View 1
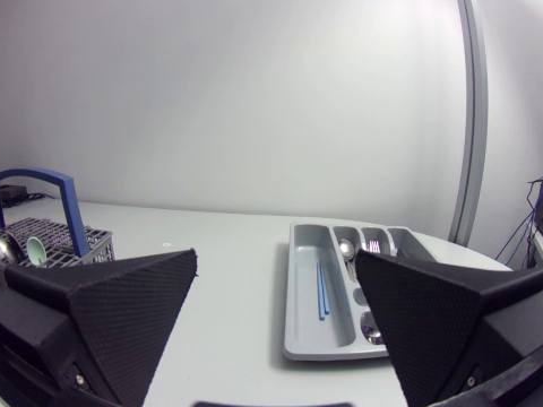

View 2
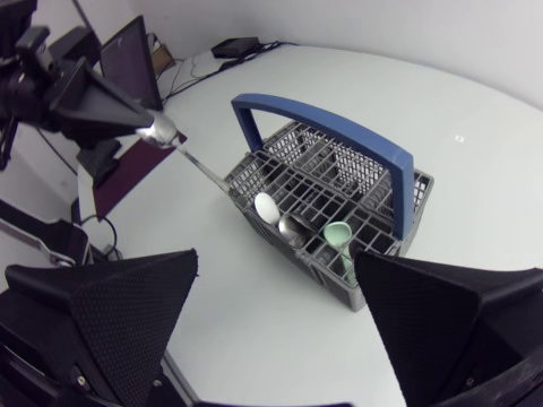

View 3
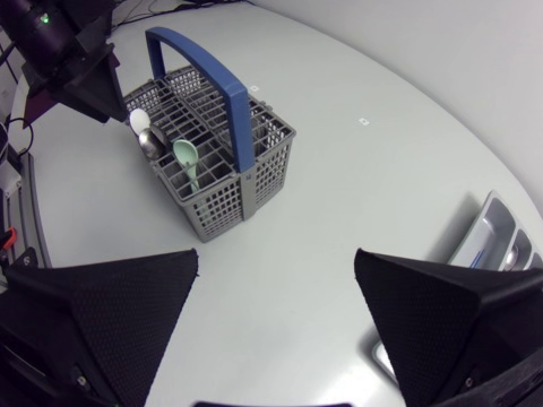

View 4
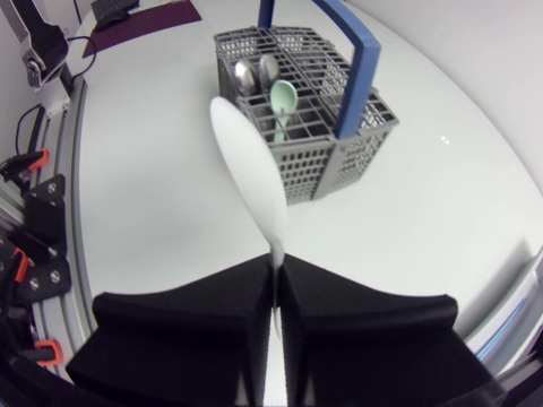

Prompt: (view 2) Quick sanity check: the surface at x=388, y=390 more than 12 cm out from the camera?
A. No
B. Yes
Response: B

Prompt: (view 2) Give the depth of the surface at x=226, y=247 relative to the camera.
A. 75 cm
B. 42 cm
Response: B

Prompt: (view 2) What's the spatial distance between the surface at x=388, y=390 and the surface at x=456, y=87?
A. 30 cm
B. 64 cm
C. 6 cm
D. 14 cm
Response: B

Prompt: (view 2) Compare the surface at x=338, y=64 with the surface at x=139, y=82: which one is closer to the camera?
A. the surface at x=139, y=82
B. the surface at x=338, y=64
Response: B

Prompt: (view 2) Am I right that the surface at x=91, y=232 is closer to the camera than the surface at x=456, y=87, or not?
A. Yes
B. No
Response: B

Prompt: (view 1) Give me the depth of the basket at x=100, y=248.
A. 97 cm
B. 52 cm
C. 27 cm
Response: C

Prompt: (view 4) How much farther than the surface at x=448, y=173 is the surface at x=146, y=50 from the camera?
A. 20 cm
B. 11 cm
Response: B

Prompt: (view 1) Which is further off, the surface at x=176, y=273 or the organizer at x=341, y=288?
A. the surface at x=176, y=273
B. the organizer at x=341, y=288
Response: B

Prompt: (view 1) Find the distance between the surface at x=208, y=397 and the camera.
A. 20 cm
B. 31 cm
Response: A

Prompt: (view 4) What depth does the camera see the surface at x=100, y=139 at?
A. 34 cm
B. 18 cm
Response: A

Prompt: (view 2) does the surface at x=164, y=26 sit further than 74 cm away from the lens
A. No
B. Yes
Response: B

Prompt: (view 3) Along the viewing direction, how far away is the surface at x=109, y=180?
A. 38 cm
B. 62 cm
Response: A

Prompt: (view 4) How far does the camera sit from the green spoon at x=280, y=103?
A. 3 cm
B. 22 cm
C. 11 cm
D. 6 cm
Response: B

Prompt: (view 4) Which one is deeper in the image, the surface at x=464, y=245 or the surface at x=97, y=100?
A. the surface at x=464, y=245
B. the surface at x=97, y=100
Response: B

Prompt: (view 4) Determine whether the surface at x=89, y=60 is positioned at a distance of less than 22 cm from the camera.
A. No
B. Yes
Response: A

